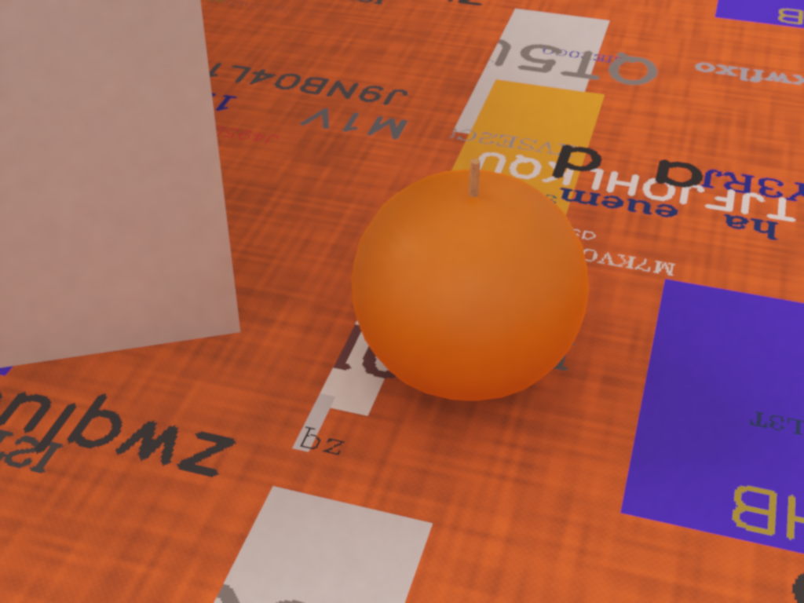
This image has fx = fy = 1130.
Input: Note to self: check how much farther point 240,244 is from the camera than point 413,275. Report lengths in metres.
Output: 0.092
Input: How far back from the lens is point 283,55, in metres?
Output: 0.479
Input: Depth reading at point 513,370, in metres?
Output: 0.289
